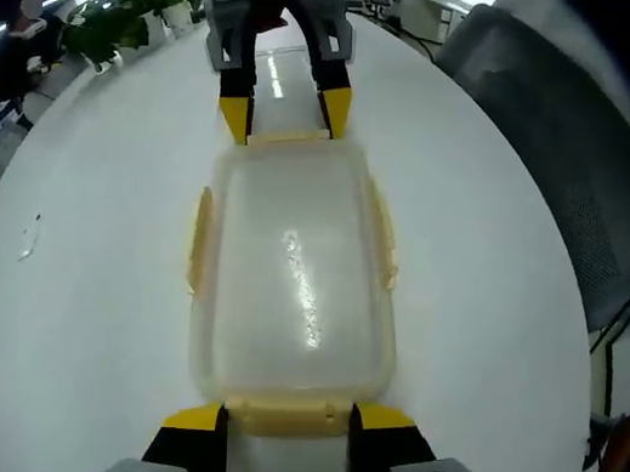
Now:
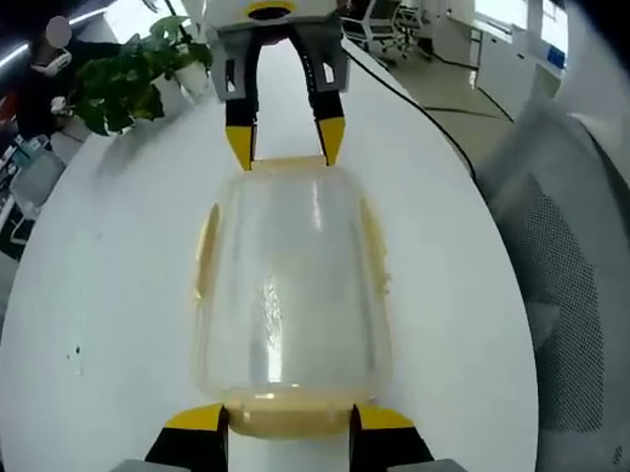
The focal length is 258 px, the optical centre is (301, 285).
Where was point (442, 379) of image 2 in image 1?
[440, 146]
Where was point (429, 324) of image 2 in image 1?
[412, 112]
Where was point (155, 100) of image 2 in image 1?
[143, 30]
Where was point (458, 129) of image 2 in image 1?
hidden
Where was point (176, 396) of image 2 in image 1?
[141, 196]
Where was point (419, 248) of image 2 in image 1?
[390, 78]
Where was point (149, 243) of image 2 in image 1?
[132, 109]
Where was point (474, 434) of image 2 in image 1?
[496, 200]
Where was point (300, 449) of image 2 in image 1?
[300, 201]
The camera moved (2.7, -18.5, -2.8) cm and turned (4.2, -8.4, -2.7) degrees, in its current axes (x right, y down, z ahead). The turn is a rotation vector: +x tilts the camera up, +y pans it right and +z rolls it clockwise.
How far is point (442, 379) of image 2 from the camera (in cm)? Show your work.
Same point in image 1: (440, 146)
Lens distortion: too large to triangulate
Depth ≈ 19.3 cm
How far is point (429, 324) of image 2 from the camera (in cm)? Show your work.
Same point in image 1: (412, 112)
Lens distortion: too large to triangulate
Depth ≈ 21.4 cm
